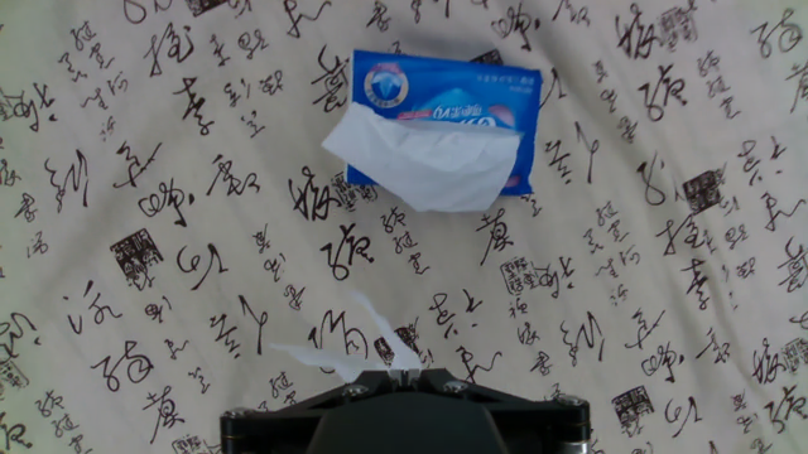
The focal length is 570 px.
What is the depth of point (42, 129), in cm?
41.5
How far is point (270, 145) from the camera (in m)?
0.434
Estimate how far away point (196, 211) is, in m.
0.434
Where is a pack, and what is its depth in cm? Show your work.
Pixel: (422, 88)
Opposite edges: (375, 113), (537, 128)
Span in the image = sqrt((537 - 375)^2 + (128 - 113)^2) = 163 px
Real span ≈ 11.6 cm
Distance from the camera = focal length * real span / span in the image = 570 * 11.6 / 163 = 40.6 cm
